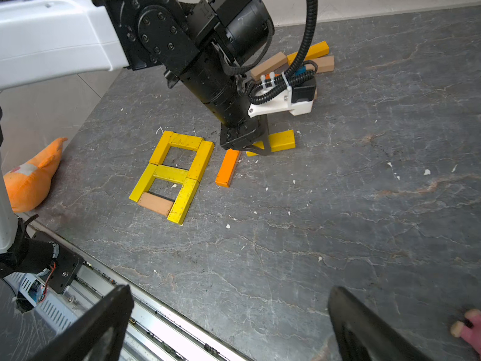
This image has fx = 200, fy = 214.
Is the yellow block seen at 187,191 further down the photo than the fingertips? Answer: No.
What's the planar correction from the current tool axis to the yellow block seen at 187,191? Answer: Left by 9.6 cm and down by 12.2 cm.
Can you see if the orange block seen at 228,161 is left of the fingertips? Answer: Yes.
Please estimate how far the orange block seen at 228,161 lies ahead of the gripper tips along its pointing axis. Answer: Around 32.9 cm.
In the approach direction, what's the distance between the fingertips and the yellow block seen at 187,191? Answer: Around 30.1 cm.
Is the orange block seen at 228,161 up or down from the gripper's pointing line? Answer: Down.
